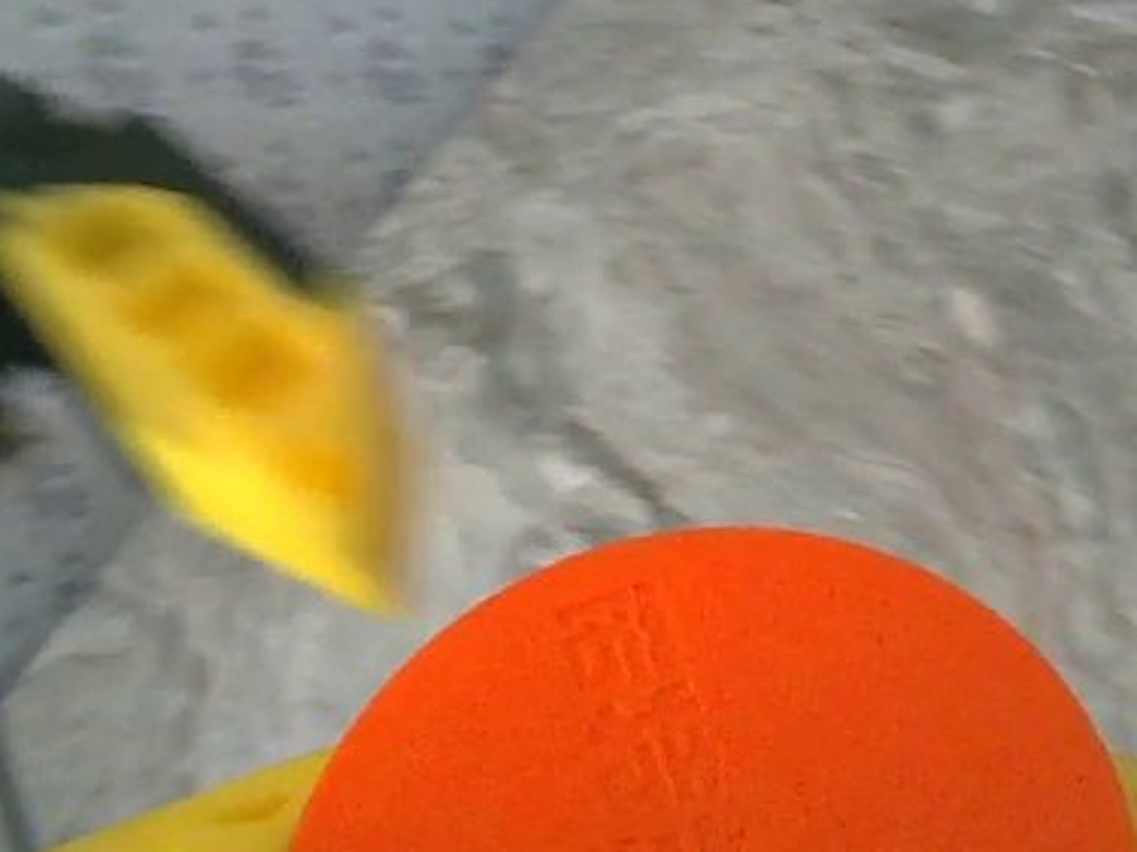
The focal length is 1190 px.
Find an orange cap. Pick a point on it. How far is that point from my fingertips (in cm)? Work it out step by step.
Where the fingertips would meet: at (717, 816), depth ≈ 9.3 cm
Orange cap: at (732, 808), depth ≈ 7.1 cm
Ahead = object depth - fingertip depth = 7.1 - 9.3 = -2.2 cm
Right of the fingertips ≈ 0.1 cm
Down from the fingertips ≈ -0.9 cm
Total distance = √(ahead² + right² + down²) = √((-2.2)² + 0.1² + (-0.9)²) = 2.4 cm
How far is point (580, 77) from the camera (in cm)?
71.8
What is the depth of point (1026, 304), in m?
0.440
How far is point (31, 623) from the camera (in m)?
0.763
